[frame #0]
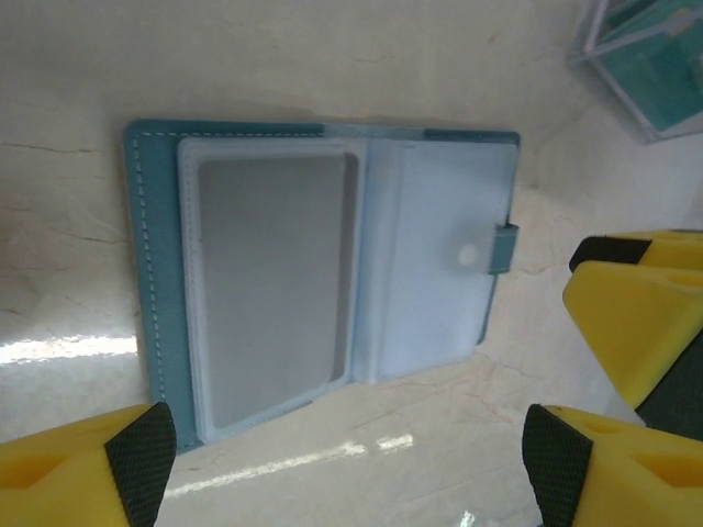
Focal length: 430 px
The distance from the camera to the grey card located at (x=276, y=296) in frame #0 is 13.6 cm.
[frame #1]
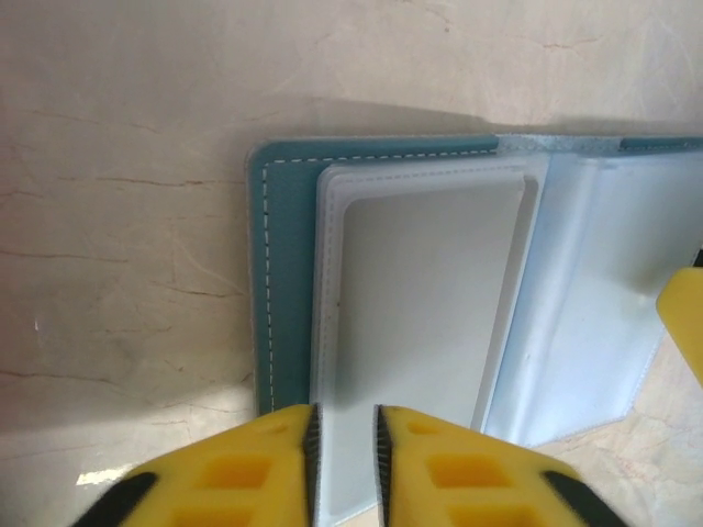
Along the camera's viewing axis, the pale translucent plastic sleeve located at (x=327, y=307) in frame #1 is 8.6 cm out.
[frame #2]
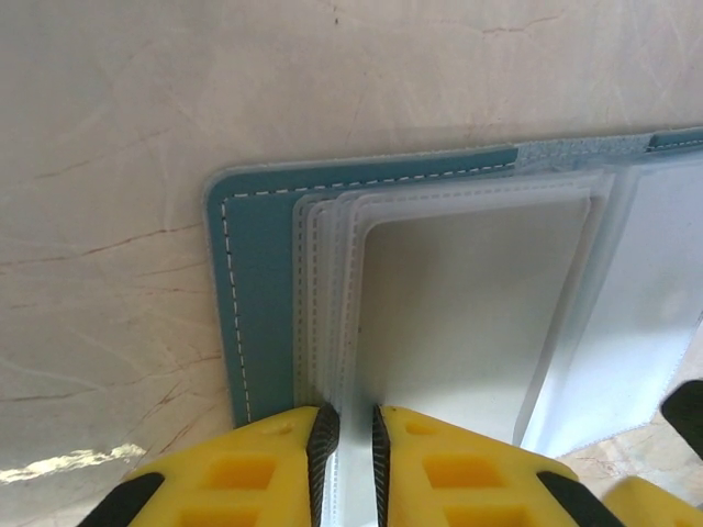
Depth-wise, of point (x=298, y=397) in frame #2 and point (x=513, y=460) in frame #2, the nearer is point (x=513, y=460) in frame #2.
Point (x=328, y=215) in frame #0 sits 13.8 cm from the camera.
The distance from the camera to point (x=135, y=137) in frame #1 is 7.2 cm.
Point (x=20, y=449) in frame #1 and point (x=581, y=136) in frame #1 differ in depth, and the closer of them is point (x=20, y=449) in frame #1.
